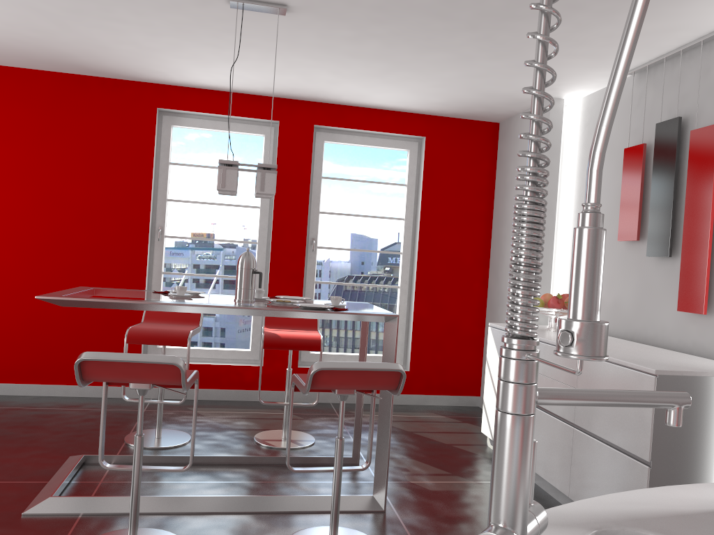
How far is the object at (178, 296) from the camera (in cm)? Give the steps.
Endpoints: (168, 295), (192, 297)
Actual size ≈ 13.2 cm
Apparent size = √((192 − 168)² + (297 − 295)²) = 24 px
Focal length ≈ 620 px
Depth = focal length × actual size ÷ apparent size = 620 × 13.2 ÷ 24 = 341.0 cm
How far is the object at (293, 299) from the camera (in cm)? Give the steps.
Endpoints: (274, 297), (313, 299)
Actual size ≈ 23.0 cm
Apparent size = √((313 − 274)² + (299 − 297)²) = 39 px
Depth = focal length × actual size ÷ apparent size = 620 × 23.0 ÷ 39 = 365.6 cm
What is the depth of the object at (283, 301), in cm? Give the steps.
Endpoints: (267, 300), (304, 302)
Actual size ≈ 20.2 cm
Apparent size = √((304 − 267)² + (302 − 300)²) = 37 px
Depth = focal length × actual size ÷ apparent size = 620 × 20.2 ÷ 37 = 338.5 cm
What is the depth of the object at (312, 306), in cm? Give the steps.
Endpoints: (296, 304), (333, 306)
Actual size ≈ 18.9 cm
Apparent size = √((333 − 296)² + (306 − 304)²) = 37 px
Depth = focal length × actual size ÷ apparent size = 620 × 18.9 ÷ 37 = 316.7 cm
